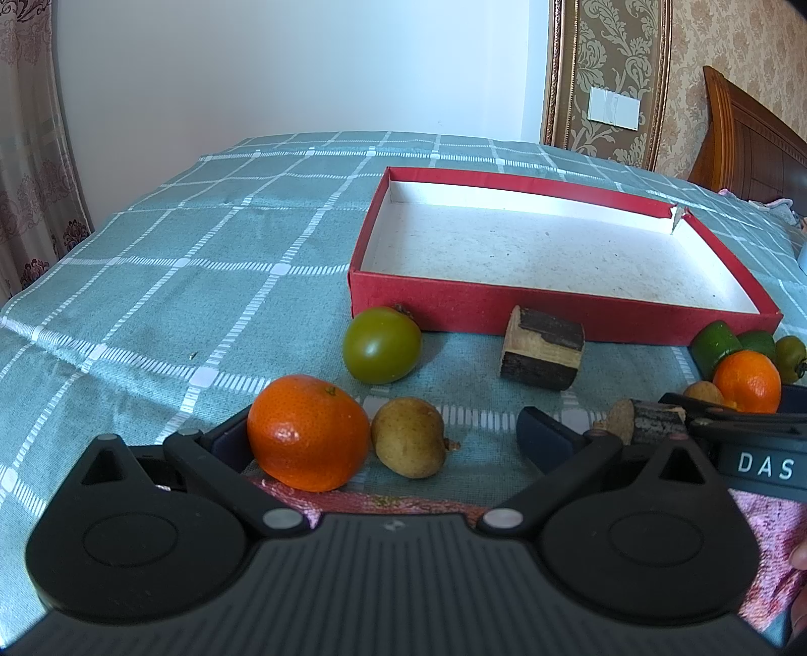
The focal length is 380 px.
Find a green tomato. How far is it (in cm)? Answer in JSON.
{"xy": [382, 340], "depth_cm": 15.5}
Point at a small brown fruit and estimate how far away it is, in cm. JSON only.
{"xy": [407, 427], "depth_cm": 12.4}
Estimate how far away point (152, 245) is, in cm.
28.7
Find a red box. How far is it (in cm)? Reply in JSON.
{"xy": [455, 247], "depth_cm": 26.8}
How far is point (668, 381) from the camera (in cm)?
16.8
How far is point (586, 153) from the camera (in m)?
0.79
